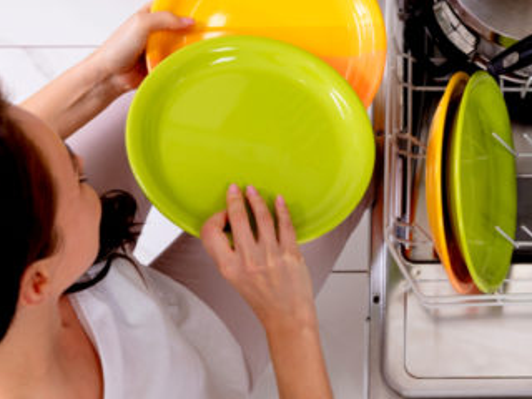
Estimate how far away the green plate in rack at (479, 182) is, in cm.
111.6
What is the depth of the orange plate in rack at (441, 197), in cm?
106.0
